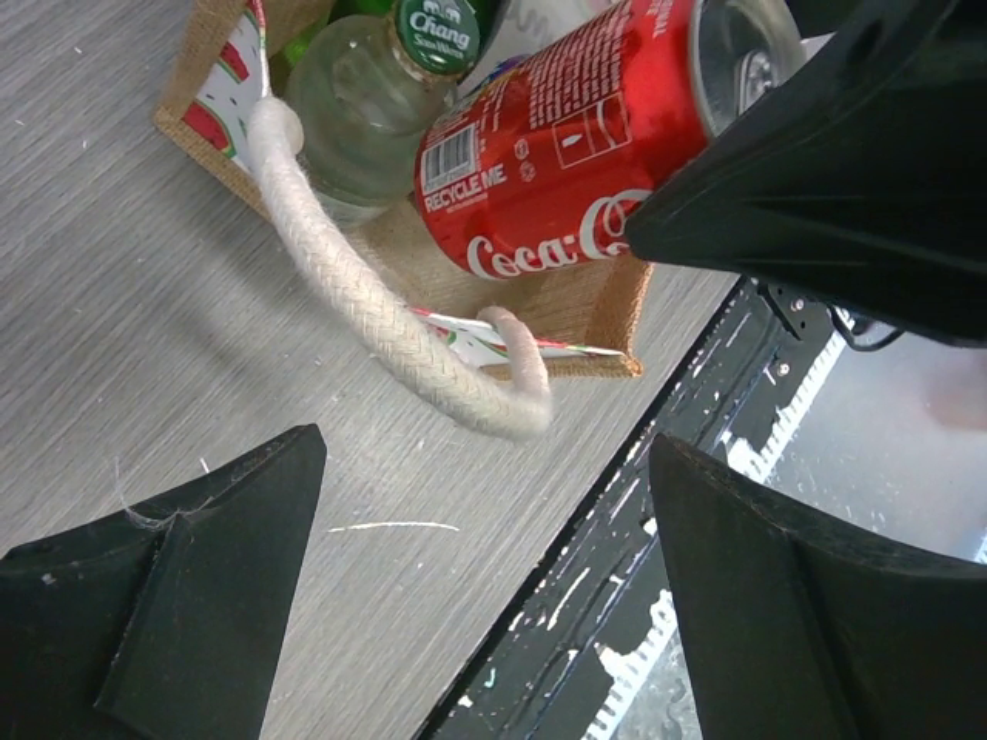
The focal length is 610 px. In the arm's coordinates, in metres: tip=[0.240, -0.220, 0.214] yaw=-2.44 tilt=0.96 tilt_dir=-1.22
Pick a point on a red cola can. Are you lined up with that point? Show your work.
Red cola can: at (532, 173)
Where the gripper would land, going straight down: (323, 400)
Offset right in the image ≈ 0.017 m
Offset up in the image ≈ 0.071 m
Image right, in the arm's axes = (cos(yaw), sin(yaw)) = (cos(-2.44), sin(-2.44)) = (-0.764, -0.645)
Image up, in the arm's axes = (-sin(yaw), cos(yaw)) = (0.645, -0.764)
Move = offset right × image right + offset up × image up = 0.017 × (-0.764, -0.645) + 0.071 × (0.645, -0.764) = (0.033, -0.065) m
New position = tip + move = (0.240, -0.220) + (0.033, -0.065) = (0.273, -0.285) m
Distance to move = √(0.033² + (-0.065)²) = 0.073 m
Lined up (within 0.02 m)? 0.073 ≥ 0.02, so no
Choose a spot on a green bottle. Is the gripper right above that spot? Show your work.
Green bottle: at (372, 84)
Where the gripper would land, going straight down: (323, 400)
Offset right in the image ≈ -0.012 m, ignoring height (the point only appears right of the landing spot because of the viewpoint)
Offset up in the image ≈ 0.113 m
Image right, in the arm's axes = (cos(yaw), sin(yaw)) = (cos(-2.44), sin(-2.44)) = (-0.764, -0.645)
Image up, in the arm's axes = (-sin(yaw), cos(yaw)) = (0.645, -0.764)
Move = offset right × image right + offset up × image up = -0.012 × (-0.764, -0.645) + 0.113 × (0.645, -0.764) = (0.082, -0.079) m
New position = tip + move = (0.240, -0.220) + (0.082, -0.079) = (0.322, -0.299) m
Distance to move = √(0.082² + (-0.079)²) = 0.114 m
Lined up (within 0.02 m)? 0.114 ≥ 0.02, so no
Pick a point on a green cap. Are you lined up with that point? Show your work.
Green cap: at (437, 30)
Where the gripper would land, going straight down: (323, 400)
Offset right in the image ≈ -0.002 m
Offset up in the image ≈ 0.117 m
Image right, in the arm's axes = (cos(yaw), sin(yaw)) = (cos(-2.44), sin(-2.44)) = (-0.764, -0.645)
Image up, in the arm's axes = (-sin(yaw), cos(yaw)) = (0.645, -0.764)
Move = offset right × image right + offset up × image up = -0.002 × (-0.764, -0.645) + 0.117 × (0.645, -0.764) = (0.077, -0.088) m
New position = tip + move = (0.240, -0.220) + (0.077, -0.088) = (0.317, -0.308) m
Distance to move = √(0.077² + (-0.088)²) = 0.117 m
Lined up (within 0.02 m)? 0.117 ≥ 0.02, so no
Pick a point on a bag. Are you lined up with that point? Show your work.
Bag: at (580, 309)
Where the gripper would land, going straight down: (323, 400)
Offset right in the image ≈ 0.092 m
Offset up in the image ≈ 0.045 m
Image right, in the arm's axes = (cos(yaw), sin(yaw)) = (cos(-2.44), sin(-2.44)) = (-0.764, -0.645)
Image up, in the arm's axes = (-sin(yaw), cos(yaw)) = (0.645, -0.764)
Move = offset right × image right + offset up × image up = 0.092 × (-0.764, -0.645) + 0.045 × (0.645, -0.764) = (-0.041, -0.094) m
New position = tip + move = (0.240, -0.220) + (-0.041, -0.094) = (0.199, -0.314) m
Distance to move = √((-0.041)² + (-0.094)²) = 0.103 m
Lined up (within 0.02 m)? 0.103 ≥ 0.02, so no
